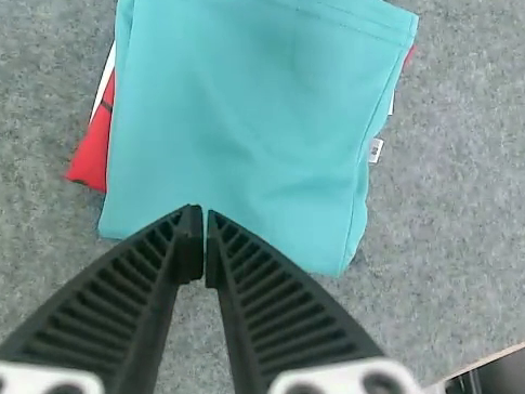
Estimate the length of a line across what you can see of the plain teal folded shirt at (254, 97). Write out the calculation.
Actual size ~ 14.3 cm
Opposite edges: (116, 72), (383, 122)
Size in the image = sqrt((383 - 116)**2 + (122 - 72)**2) = 272 px
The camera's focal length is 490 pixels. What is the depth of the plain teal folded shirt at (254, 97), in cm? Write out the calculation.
Distance from the camera = focal length * actual size / size in the image = 490 * 14.3 / 272 = 25.8 cm
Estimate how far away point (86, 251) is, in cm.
28.5
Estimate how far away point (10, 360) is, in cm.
7.6
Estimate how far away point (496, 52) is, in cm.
37.4
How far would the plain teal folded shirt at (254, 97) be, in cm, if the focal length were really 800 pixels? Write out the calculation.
Distance from the camera = focal length * actual size / size in the image = 800 * 14.3 / 272 = 42.1 cm
